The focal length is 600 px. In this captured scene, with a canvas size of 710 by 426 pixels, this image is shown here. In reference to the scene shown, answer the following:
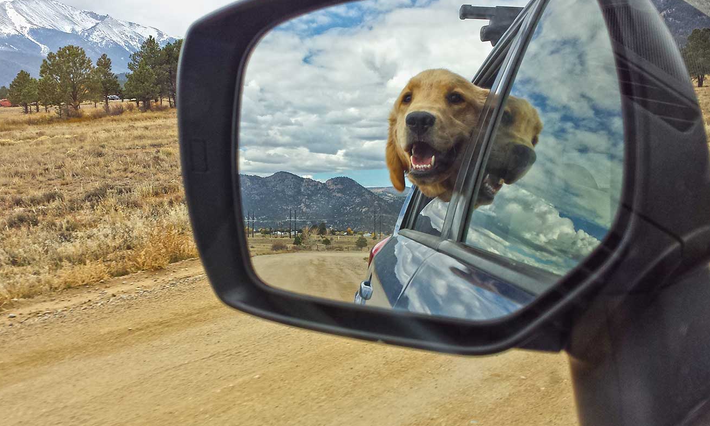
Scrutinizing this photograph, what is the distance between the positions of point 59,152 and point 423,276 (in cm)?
2872

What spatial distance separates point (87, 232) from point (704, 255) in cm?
1059

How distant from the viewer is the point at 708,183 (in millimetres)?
1060

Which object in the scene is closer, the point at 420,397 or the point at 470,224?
the point at 470,224

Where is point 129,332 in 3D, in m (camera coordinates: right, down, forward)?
(-2.07, 1.09, 5.43)

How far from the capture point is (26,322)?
19.1 ft

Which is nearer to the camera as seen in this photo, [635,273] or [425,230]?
[635,273]

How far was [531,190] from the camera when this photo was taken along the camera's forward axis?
1.52 meters

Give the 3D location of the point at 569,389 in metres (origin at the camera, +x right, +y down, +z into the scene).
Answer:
(1.18, 0.97, 3.32)

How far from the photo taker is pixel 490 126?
1760mm

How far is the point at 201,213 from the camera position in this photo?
1.67 meters

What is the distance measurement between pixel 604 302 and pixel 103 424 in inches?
130

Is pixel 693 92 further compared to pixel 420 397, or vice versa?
pixel 420 397

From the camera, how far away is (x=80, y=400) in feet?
13.0

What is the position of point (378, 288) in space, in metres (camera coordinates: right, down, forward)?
(0.09, 0.28, 2.16)

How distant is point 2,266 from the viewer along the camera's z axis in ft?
26.5

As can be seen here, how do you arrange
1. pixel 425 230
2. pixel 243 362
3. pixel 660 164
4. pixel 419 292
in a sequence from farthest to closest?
pixel 243 362 > pixel 425 230 > pixel 419 292 > pixel 660 164

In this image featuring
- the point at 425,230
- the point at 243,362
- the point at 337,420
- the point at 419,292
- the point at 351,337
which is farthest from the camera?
the point at 243,362

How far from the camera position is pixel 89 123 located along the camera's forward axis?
50771 millimetres

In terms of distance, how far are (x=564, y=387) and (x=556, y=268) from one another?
8.00 feet

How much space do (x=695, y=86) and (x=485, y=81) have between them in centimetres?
96

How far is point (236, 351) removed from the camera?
4721 millimetres

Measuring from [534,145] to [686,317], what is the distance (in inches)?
22.0
